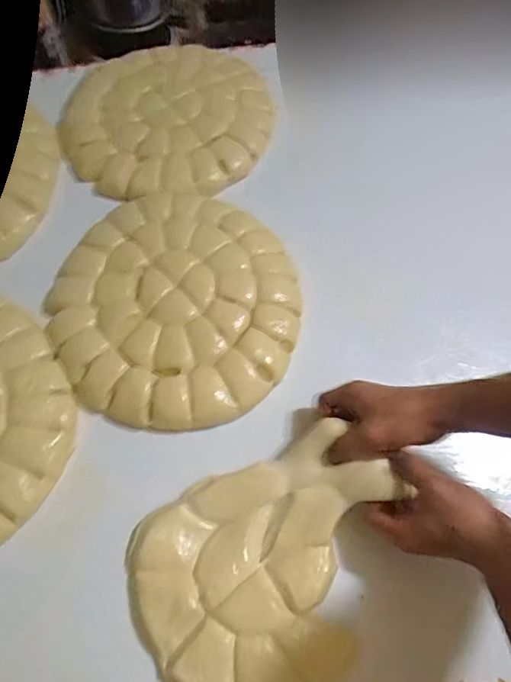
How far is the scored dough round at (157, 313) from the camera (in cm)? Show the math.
Edges: (44, 309), (302, 309)
Physical size: about 32.4 cm
Apparent size = 302 - 44 = 258 px
Focal length: about 460 px
Distance = focal length * physical size / apparent size = 460 * 32.4 / 258 = 57.8 cm
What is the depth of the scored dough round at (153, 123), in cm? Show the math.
Edges: (58, 122), (274, 122)
Physical size: about 33.1 cm
Apparent size = 274 - 58 = 216 px
Distance = focal length * physical size / apparent size = 460 * 33.1 / 216 = 70.5 cm
